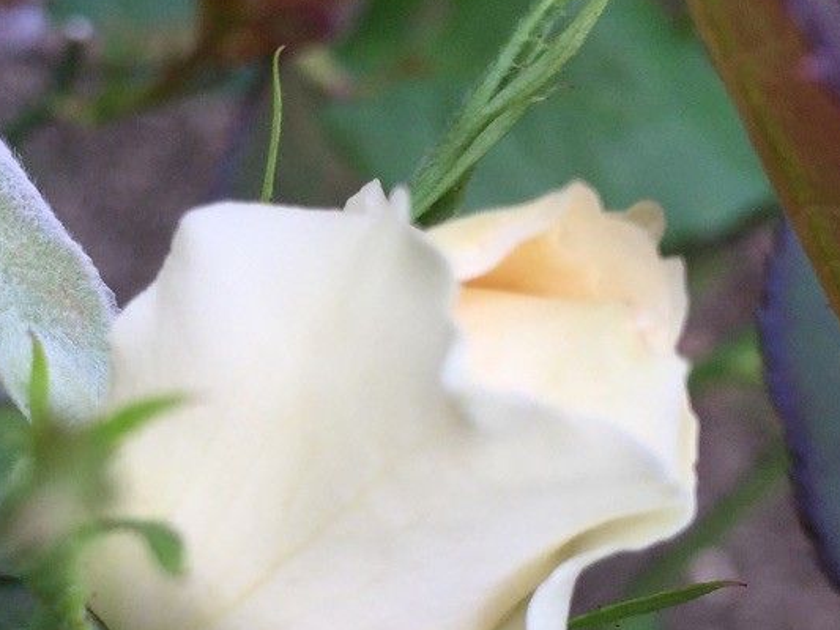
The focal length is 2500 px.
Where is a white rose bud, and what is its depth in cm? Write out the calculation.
Pixel: (393, 449)
Opposite edges: (101, 615), (683, 285)
Apparent span = √((683 - 101)² + (615 - 285)²) = 669 px
Real span ≈ 3.3 cm
Distance = focal length · real span / apparent span = 2500 · 3.3 / 669 = 12.3 cm
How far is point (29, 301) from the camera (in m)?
0.14
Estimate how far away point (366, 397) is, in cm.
12.3
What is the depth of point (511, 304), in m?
0.12
